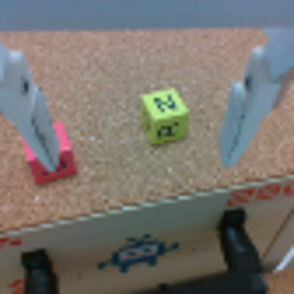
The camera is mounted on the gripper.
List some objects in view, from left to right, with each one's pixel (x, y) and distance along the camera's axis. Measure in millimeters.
- red cube: [68, 166], 316 mm
- yellow-green cube: [162, 113], 332 mm

